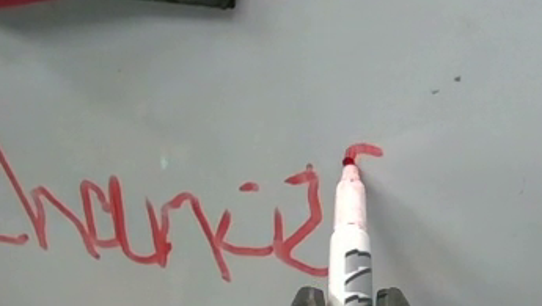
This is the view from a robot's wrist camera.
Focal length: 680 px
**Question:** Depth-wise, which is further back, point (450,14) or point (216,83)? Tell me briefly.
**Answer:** Point (216,83), I'd say.

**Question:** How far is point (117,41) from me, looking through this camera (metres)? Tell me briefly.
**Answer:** About 0.206 m from the camera.

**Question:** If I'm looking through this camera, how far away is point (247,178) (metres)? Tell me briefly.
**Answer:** 0.206 m.

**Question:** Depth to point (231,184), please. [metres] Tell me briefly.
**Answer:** Maybe 0.209 m.

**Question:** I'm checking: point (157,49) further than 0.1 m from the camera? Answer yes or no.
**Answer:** yes

